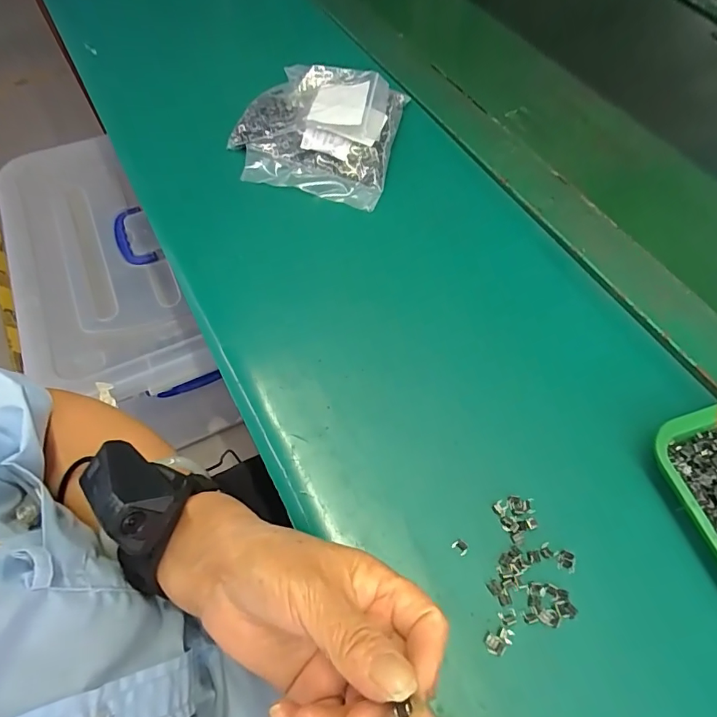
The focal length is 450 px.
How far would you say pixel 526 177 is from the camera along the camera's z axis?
433mm

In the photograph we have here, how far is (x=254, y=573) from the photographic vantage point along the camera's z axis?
8.22 inches

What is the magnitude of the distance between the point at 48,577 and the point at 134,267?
734 millimetres

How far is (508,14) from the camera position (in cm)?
96.1

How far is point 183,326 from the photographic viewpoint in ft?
2.473

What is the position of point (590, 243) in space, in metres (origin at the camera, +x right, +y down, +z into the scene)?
(0.200, -0.100, 0.387)

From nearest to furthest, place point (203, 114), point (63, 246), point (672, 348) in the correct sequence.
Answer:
point (672, 348) < point (63, 246) < point (203, 114)

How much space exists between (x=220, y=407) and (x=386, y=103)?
0.789 metres

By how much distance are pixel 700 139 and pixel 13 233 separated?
3.455ft

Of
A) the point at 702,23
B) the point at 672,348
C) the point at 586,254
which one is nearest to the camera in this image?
the point at 672,348

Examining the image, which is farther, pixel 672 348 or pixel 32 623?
pixel 672 348

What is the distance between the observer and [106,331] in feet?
2.456

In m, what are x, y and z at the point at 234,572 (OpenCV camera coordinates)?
(-0.059, 0.102, 0.214)

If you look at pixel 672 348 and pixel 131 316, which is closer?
pixel 672 348

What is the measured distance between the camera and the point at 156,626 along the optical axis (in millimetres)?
250

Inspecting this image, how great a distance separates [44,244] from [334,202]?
26.10 inches

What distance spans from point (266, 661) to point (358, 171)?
0.380 meters

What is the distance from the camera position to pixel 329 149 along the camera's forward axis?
415 mm

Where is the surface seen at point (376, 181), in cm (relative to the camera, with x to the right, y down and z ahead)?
(1.6, -16.1, 40.7)

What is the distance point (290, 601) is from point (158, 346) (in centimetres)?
62.5

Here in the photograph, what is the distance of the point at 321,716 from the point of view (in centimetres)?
17.9

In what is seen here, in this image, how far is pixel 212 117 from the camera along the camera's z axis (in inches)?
43.66

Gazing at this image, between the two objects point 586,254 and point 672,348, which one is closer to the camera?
point 672,348
